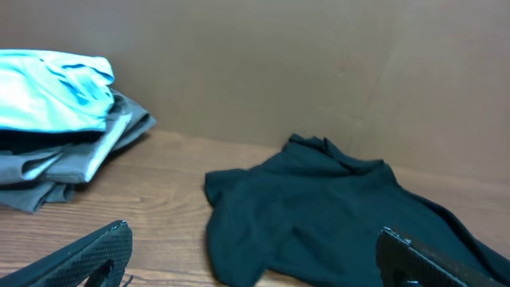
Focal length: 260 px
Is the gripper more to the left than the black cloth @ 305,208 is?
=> Yes
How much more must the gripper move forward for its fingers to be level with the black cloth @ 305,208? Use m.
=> 0.283 m
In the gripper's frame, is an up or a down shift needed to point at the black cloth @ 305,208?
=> Down
